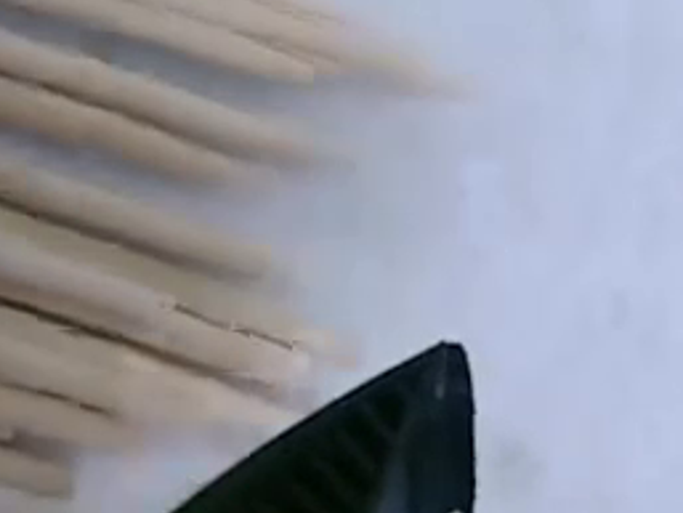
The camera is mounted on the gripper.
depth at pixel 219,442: 171mm
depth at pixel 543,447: 184mm
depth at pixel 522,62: 189mm
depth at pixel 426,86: 185mm
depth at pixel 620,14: 194mm
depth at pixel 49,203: 168mm
